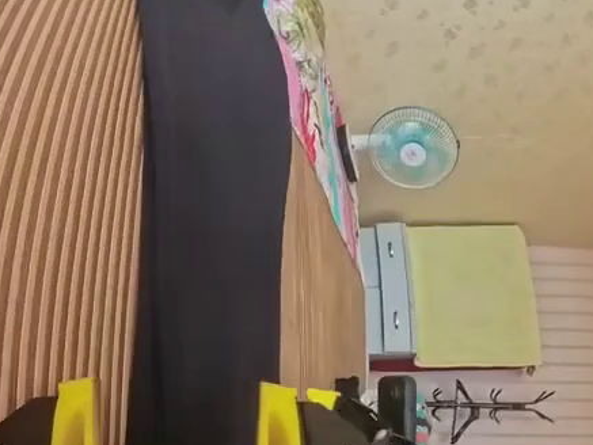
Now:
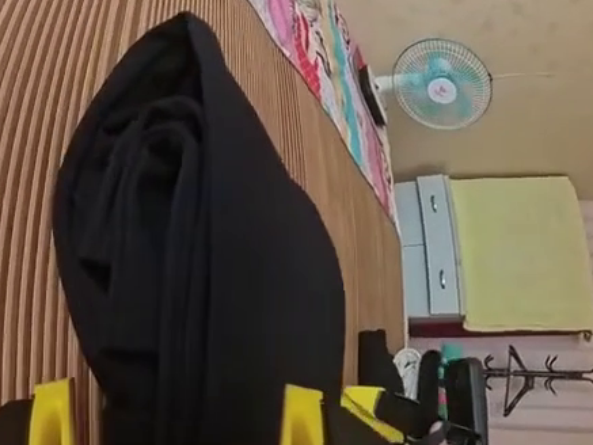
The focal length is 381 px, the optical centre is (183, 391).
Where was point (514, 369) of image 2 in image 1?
[461, 401]
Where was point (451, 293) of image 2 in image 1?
[403, 333]
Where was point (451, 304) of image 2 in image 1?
[403, 343]
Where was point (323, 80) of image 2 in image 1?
[318, 150]
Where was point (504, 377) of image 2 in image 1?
[451, 409]
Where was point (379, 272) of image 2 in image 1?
[349, 321]
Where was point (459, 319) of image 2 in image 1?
[410, 356]
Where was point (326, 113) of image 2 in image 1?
[318, 181]
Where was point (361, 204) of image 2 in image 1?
[339, 262]
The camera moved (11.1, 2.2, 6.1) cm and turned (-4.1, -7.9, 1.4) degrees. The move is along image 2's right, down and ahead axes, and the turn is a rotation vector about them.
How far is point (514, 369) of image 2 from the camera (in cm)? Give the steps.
In image 1: (461, 401)
Lens distortion: too large to triangulate
Estimated depth ≈ 203.9 cm
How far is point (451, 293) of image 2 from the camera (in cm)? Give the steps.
In image 1: (403, 333)
Lens distortion: too large to triangulate
Estimated depth ≈ 194.3 cm
